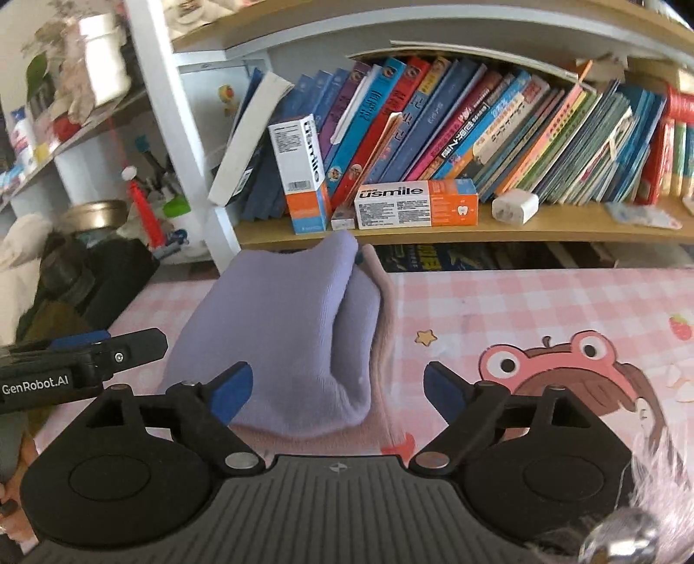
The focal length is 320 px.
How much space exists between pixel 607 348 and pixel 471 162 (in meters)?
0.269

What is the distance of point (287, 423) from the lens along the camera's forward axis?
189mm

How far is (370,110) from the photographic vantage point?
0.343 metres

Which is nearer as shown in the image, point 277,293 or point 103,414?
point 103,414

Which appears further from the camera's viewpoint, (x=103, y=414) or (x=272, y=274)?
(x=272, y=274)

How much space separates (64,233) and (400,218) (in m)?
0.548

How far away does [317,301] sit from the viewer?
24.9cm

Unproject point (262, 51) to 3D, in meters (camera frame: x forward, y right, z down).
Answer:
(0.466, -0.135, -0.434)

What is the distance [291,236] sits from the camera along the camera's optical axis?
0.408 m

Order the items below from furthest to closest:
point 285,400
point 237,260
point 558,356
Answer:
point 237,260 → point 558,356 → point 285,400

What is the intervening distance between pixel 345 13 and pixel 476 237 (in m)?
0.321

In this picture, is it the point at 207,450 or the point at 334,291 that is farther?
the point at 334,291

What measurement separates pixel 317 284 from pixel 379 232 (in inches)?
5.46

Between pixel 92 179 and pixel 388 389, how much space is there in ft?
2.409

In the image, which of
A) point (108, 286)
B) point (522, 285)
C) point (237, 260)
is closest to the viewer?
point (522, 285)

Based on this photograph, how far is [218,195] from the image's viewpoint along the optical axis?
13.54 inches

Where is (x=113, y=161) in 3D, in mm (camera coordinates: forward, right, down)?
(600, -533, -307)

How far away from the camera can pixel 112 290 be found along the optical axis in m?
0.423

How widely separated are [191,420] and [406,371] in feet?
0.705

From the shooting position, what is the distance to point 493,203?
0.340 m

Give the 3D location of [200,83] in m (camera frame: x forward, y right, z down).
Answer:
(0.366, -0.194, -0.293)

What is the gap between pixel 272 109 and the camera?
0.985 ft

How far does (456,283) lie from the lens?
0.332m
